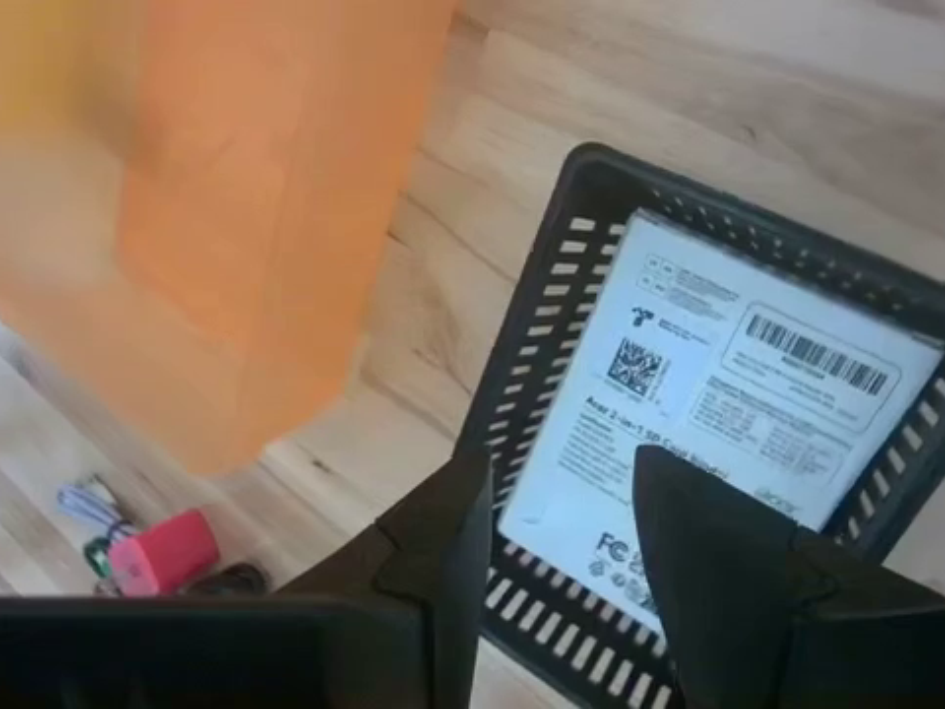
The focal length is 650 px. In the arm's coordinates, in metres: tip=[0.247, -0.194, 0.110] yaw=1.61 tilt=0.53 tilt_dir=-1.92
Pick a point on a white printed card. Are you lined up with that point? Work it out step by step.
White printed card: pixel (727, 402)
Going straight down, the gripper lands at: (687, 379)
Offset right in the picture: about 0.012 m
Offset up in the picture: about -0.005 m
Picture right, in the arm's axes = (cos(yaw), sin(yaw)) = (cos(1.61), sin(1.61)) = (-0.039, 0.999)
Picture up, in the arm's axes = (-sin(yaw), cos(yaw)) = (-0.999, -0.039)
Move = offset right * picture right + offset up * picture up = 0.012 * (-0.039, 0.999) + (-0.005) * (-0.999, -0.039) = (0.005, 0.012) m
New position = tip + move = (0.247, -0.194) + (0.005, 0.012) = (0.252, -0.182) m
Length of the move = sqrt(0.005^2 + 0.012^2) = 0.013 m
Lined up (within 0.02 m)? 0.013 < 0.02, so yes
